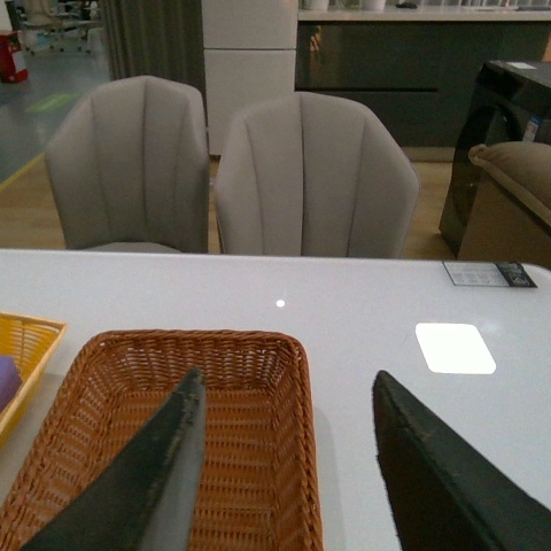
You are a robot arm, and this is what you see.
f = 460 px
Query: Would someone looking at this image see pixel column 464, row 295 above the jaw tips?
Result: yes
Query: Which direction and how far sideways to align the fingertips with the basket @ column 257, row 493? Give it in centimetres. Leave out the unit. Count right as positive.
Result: -0.3
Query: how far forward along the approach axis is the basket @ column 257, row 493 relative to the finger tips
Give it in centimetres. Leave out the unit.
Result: 19.3
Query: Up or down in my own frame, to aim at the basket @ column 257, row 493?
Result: down
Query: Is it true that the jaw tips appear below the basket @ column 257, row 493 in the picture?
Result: no
